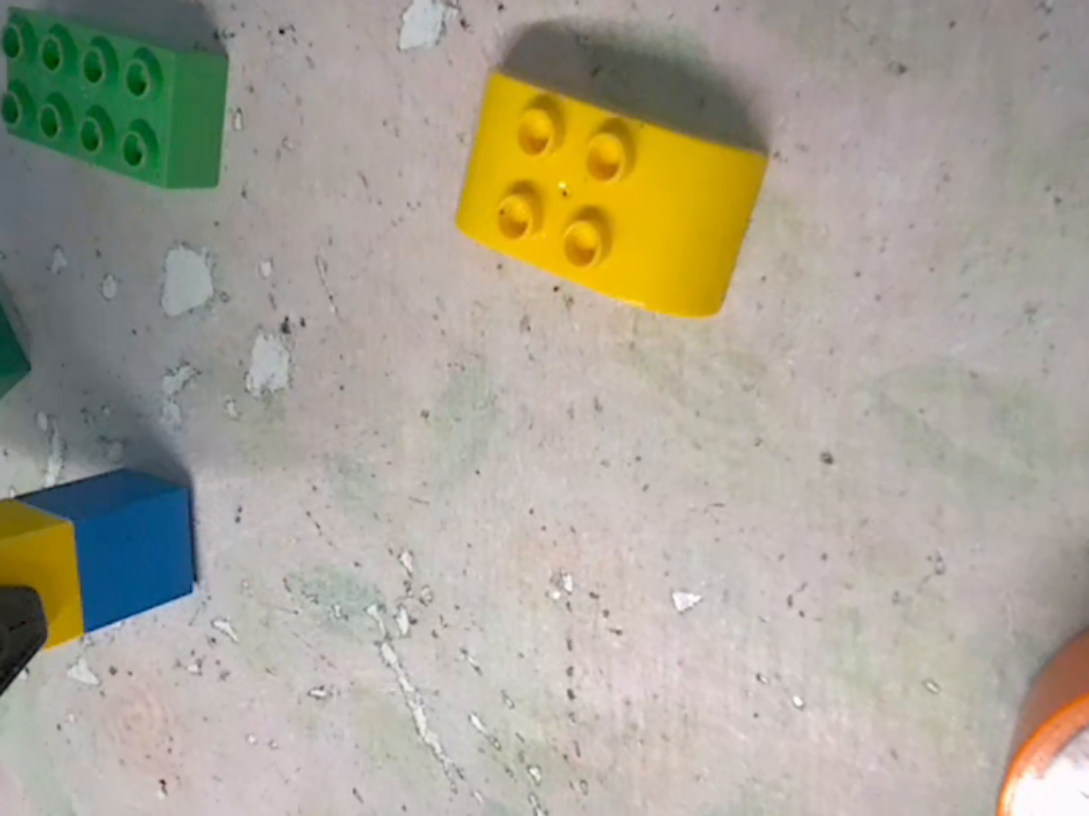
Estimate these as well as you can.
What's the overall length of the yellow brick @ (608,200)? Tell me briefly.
Judging from the image, the yellow brick @ (608,200) is about 58mm long.

